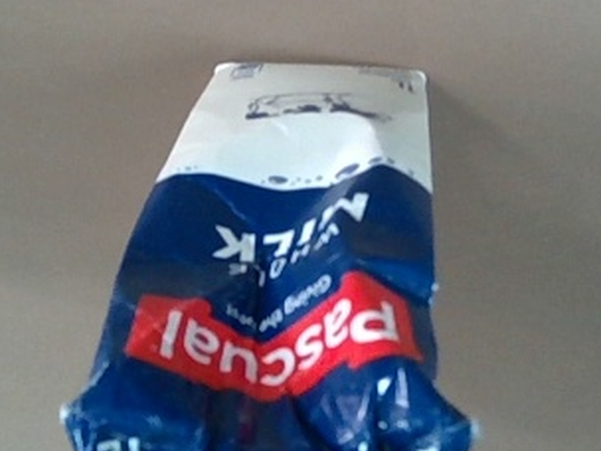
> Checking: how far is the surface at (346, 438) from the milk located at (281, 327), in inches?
approx. 1.2in
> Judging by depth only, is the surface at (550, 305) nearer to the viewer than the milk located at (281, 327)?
no
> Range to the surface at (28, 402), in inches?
approx. 13.7in
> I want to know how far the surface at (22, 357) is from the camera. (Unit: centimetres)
approx. 33.6cm
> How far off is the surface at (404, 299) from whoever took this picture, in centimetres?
approx. 13.2cm
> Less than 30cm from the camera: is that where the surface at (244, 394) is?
yes
